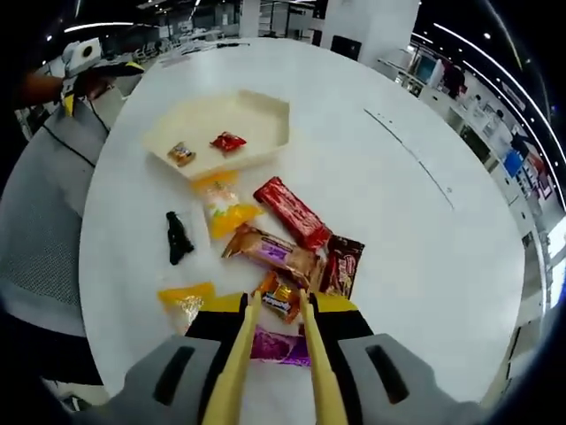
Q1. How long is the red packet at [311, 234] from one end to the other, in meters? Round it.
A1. Approximately 0.08m.

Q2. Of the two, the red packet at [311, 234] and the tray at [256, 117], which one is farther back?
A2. The tray.

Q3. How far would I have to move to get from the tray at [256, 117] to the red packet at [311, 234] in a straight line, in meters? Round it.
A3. Approximately 0.21m.

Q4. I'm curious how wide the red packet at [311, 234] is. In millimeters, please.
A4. Approximately 27mm.

